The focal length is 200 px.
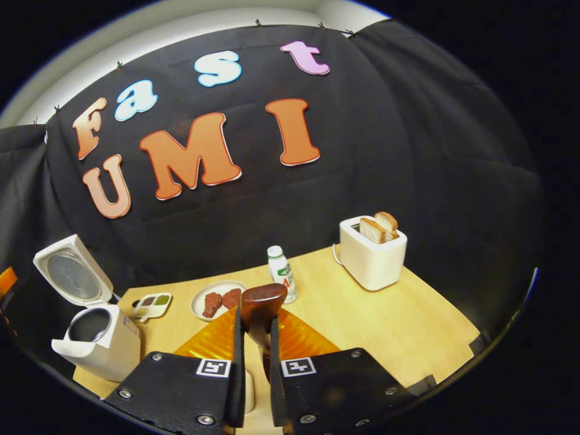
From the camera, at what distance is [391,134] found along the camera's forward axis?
2.499 feet

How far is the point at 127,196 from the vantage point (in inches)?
24.83

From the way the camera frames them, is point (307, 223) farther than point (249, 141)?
Yes

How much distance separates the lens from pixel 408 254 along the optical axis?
897 millimetres

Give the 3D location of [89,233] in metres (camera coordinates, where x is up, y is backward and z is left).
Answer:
(-0.096, -0.616, 1.090)

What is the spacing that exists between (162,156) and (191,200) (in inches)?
9.82

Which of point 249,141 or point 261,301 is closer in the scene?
point 261,301

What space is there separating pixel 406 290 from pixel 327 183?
0.55m

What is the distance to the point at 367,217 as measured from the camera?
0.55m

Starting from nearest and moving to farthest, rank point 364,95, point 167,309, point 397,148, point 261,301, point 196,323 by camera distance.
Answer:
point 261,301
point 196,323
point 167,309
point 364,95
point 397,148

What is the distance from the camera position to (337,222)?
84.4cm

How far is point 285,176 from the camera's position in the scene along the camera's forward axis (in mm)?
744

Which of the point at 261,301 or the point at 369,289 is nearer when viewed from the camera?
the point at 261,301

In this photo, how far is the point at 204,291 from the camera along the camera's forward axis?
0.61 m

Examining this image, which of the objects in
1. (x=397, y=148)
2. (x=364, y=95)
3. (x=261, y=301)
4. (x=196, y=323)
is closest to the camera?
(x=261, y=301)

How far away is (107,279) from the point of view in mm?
325

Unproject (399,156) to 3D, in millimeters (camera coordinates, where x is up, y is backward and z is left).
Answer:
(333, -799, -555)

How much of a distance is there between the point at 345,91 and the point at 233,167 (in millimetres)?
650

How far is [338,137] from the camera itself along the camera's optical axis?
2.395 ft

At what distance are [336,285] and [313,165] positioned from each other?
512 millimetres

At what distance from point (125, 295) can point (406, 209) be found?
4.968 feet

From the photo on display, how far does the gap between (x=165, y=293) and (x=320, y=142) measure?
0.96 m

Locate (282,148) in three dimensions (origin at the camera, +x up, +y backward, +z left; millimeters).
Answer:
(302, -708, 21)
